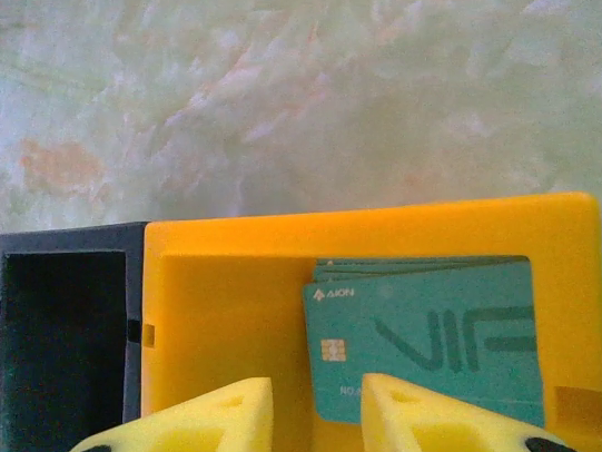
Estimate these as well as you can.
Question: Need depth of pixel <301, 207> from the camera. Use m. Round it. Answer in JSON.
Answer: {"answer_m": 0.20}

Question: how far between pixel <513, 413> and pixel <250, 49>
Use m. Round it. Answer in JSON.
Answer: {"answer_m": 0.20}

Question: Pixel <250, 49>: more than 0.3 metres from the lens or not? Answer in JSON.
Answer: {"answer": false}

